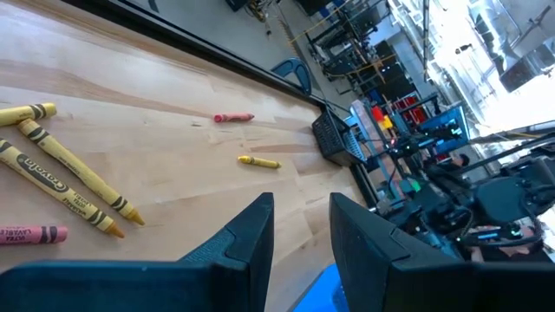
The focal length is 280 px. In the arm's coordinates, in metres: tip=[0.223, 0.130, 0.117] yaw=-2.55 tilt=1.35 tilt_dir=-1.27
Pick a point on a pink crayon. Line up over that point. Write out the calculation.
Pink crayon: at (14, 234)
Spot straight below the gripper: (116, 299)
Error right in the picture: about -0.063 m
Error up in the picture: about 0.009 m
Picture right, in the arm's axes = (cos(yaw), sin(yaw)) = (cos(-2.55), sin(-2.55)) = (-0.830, -0.558)
Picture up, in the arm's axes = (-sin(yaw), cos(yaw)) = (0.558, -0.830)
Move = error right * picture right + error up * picture up = -0.063 * (-0.830, -0.558) + 0.009 * (0.558, -0.830) = (0.057, 0.028) m
Target = tip + move = (0.223, 0.130) + (0.057, 0.028) = (0.280, 0.158) m
Length of the move = sqrt(0.057^2 + 0.028^2) = 0.064 m
Lined up before moving (within 0.02 m)? 0.064 >= 0.02, so no
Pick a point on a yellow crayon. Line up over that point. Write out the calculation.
Yellow crayon: at (31, 129)
Spot straight below the gripper: (116, 299)
Error right in the picture: about -0.091 m
Error up in the picture: about 0.065 m
Picture right, in the arm's axes = (cos(yaw), sin(yaw)) = (cos(-2.55), sin(-2.55)) = (-0.830, -0.558)
Picture up, in the arm's axes = (-sin(yaw), cos(yaw)) = (0.558, -0.830)
Move = error right * picture right + error up * picture up = -0.091 * (-0.830, -0.558) + 0.065 * (0.558, -0.830) = (0.112, -0.003) m
Target = tip + move = (0.223, 0.130) + (0.112, -0.003) = (0.335, 0.127) m
Length of the move = sqrt(0.112^2 + (-0.003)^2) = 0.112 m
Lined up before moving (within 0.02 m)? 0.112 >= 0.02, so no
